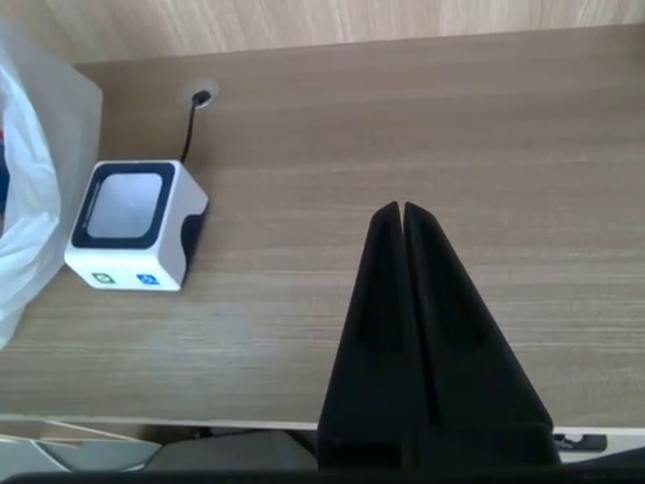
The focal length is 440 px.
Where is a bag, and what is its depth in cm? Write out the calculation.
Position in the image: (49, 96)
Edge pixels: (18, 30), (18, 320)
Size in the image = 320 - 30 = 290 px
True size: about 29.8 cm
Depth = focal length * true size / size in the image = 440 * 29.8 / 290 = 45.2 cm
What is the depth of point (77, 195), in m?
0.43
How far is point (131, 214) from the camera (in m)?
0.40
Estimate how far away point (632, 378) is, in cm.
35.2
